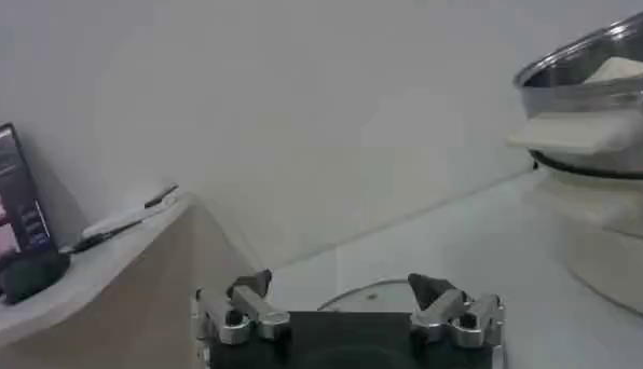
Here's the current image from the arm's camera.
If I'm looking through this camera, how far away is the steamer at x=605, y=89? Reply in plain English. Close to 23.6 cm.
Work out how far the surface at x=128, y=69 is from the camera's viewpoint. Reply in plain English. I'd estimate 61.7 cm.
Need depth of the surface at x=170, y=287 from the camera. Reply in plain English. The depth is 74.4 cm.
From this vantage point, how far off is the surface at x=156, y=125? Reply in plain English. Roughly 64.4 cm from the viewpoint.
The surface at x=286, y=300 is how far from the camera? Reply in plain English. The surface at x=286, y=300 sits about 59.5 cm away.
Distance of the surface at x=220, y=91 from the lens? Reply in plain English. The camera is 62.3 cm from the surface at x=220, y=91.
Depth to the surface at x=229, y=19, please. Reply in plain English. Looks like 58.9 cm.
how far the surface at x=229, y=19 from the steamer at x=605, y=89
Reply in plain English. Roughly 53.3 cm.
